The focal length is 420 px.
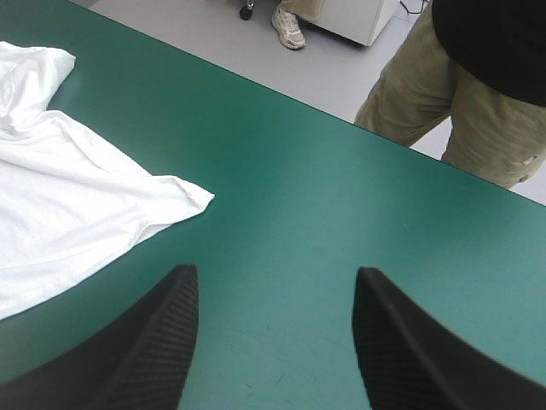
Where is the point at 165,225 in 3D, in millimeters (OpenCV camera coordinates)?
(-143, 54, 565)

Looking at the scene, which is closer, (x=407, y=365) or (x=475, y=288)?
(x=407, y=365)

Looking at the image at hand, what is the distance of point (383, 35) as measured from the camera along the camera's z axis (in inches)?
82.63

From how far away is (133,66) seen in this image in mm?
748

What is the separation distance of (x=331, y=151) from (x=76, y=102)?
1.375 feet

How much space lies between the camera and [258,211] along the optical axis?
593 mm

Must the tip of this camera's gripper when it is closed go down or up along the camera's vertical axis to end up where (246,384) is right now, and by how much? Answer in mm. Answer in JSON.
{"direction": "down", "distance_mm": 186}

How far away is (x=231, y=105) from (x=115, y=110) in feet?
0.612

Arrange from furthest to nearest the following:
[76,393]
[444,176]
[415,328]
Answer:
1. [444,176]
2. [415,328]
3. [76,393]

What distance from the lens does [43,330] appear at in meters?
0.477

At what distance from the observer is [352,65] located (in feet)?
6.410

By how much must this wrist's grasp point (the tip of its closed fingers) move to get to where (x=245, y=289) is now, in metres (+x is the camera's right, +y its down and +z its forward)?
(-0.035, 0.097, 0.403)

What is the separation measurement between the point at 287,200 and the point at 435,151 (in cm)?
125.1

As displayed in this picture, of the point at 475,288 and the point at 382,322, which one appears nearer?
the point at 382,322

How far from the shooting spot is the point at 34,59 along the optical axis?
0.698m

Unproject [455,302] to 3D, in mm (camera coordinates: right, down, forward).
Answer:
(231, 149, 537)

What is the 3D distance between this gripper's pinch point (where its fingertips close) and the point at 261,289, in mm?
416

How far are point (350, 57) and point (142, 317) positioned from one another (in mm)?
2035

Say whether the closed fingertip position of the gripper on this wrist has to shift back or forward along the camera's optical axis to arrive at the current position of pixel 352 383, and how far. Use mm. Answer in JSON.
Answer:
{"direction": "forward", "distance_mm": 351}

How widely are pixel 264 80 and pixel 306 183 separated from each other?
4.277ft

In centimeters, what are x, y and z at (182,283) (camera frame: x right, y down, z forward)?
(-2.2, 2.4, 10.4)

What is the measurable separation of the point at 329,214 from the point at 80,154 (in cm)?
37.0

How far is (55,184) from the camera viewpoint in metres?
0.582

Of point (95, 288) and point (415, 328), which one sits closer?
point (415, 328)

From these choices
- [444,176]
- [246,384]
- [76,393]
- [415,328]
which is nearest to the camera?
[76,393]

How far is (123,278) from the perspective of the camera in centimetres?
52.2

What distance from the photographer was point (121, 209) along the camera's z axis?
0.570 metres
